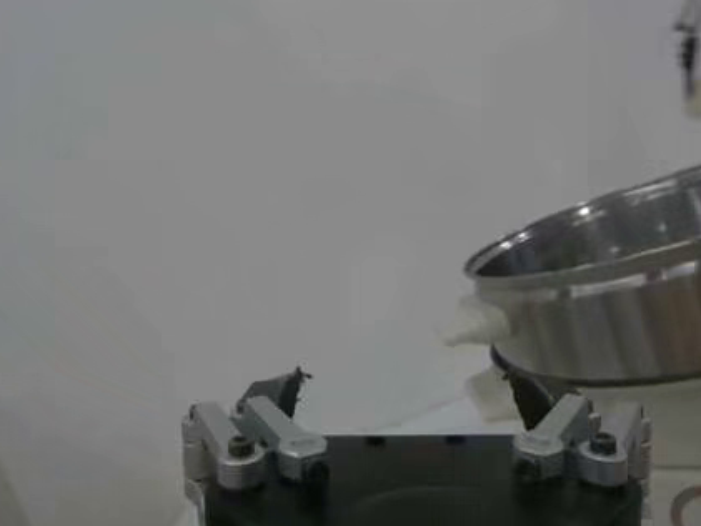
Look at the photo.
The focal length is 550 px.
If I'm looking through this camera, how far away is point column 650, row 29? 73.5 centimeters.
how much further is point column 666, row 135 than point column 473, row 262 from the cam 29.3 centimeters.
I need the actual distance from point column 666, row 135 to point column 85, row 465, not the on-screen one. 89.2 centimeters.
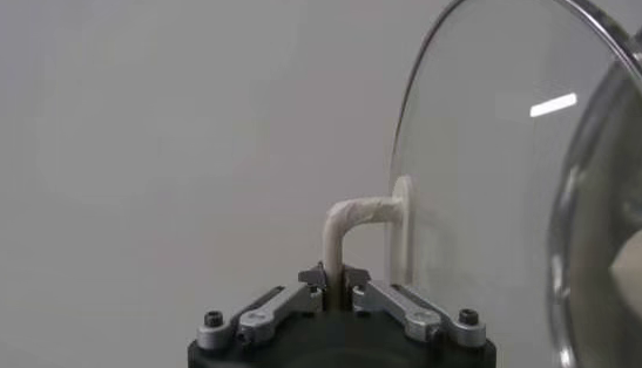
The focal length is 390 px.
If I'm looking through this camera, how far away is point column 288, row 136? 58.9 centimeters.
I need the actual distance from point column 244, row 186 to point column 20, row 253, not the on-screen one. 35.4 centimeters.
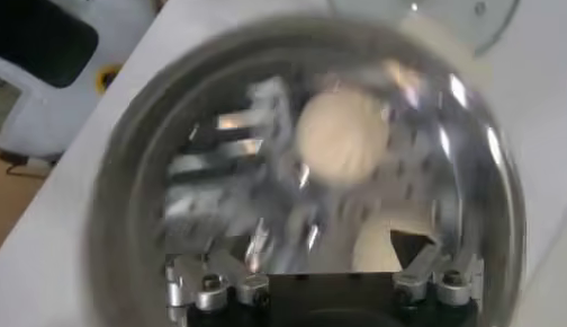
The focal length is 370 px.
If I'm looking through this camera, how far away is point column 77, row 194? 44.4 centimeters.
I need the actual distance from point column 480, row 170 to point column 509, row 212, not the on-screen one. 3.4 centimeters.
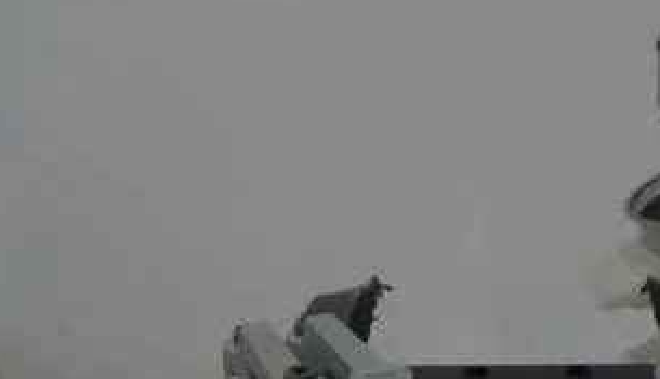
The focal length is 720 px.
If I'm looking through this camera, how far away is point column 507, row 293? 70.6 centimeters.
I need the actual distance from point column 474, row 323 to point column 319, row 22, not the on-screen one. 33.4 centimeters.
